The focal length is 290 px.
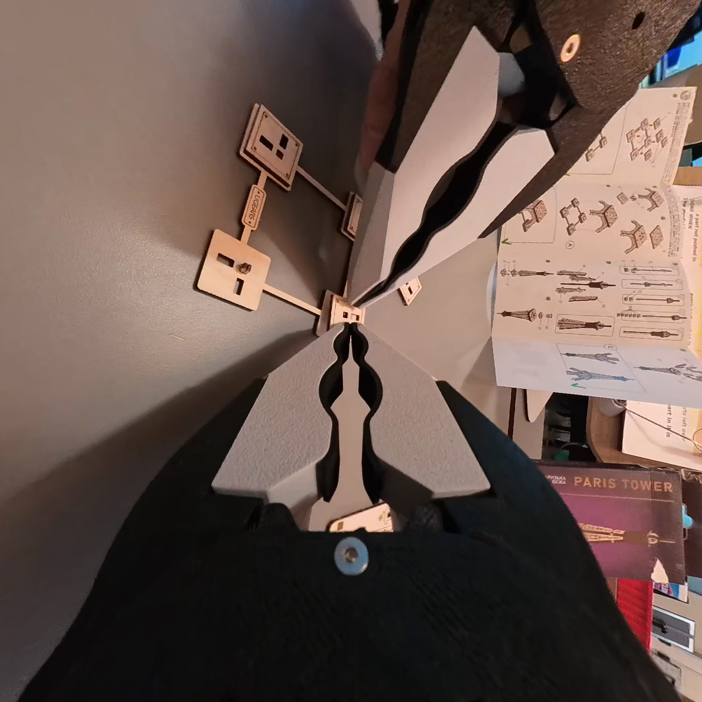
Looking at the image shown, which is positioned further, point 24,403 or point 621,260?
point 621,260

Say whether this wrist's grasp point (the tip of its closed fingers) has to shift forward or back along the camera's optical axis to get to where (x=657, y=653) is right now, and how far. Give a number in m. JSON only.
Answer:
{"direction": "forward", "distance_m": 4.328}

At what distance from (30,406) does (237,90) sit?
0.14 m

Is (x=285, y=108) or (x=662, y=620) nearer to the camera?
(x=285, y=108)

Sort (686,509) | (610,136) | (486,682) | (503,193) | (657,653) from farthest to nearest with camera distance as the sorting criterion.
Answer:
1. (657,653)
2. (610,136)
3. (686,509)
4. (503,193)
5. (486,682)

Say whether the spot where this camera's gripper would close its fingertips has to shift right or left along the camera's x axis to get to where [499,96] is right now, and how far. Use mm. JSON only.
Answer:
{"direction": "right", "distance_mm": 59}

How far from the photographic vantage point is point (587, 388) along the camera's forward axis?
240mm

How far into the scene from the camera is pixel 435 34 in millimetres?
82

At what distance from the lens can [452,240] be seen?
0.13 metres

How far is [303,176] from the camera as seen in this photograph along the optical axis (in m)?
0.14

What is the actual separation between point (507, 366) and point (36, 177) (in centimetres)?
31.0

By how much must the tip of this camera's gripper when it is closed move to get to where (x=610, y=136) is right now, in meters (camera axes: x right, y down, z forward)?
(0.269, -0.207, 0.152)

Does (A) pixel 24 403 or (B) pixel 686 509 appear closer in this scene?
(A) pixel 24 403

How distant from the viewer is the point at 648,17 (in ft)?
0.30

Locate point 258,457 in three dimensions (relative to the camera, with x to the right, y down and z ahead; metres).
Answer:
(-0.022, 0.025, 0.070)

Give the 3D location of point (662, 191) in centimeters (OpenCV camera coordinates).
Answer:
(31.9, -16.4, 30.1)

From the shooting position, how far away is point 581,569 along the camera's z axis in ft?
0.17

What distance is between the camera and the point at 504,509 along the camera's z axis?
6.0 centimetres

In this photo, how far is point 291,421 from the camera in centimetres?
8.0

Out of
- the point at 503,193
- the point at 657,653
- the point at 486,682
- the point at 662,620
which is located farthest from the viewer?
the point at 657,653

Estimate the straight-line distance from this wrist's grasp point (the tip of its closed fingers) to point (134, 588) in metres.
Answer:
0.12

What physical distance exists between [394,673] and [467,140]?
0.452ft

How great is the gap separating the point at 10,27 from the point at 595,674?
18.3 centimetres

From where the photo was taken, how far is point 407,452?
0.236ft

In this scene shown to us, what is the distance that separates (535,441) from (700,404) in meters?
0.28

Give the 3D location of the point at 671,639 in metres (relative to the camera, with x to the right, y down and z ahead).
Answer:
(2.315, 2.088, 2.130)

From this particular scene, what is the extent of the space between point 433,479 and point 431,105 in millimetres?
110
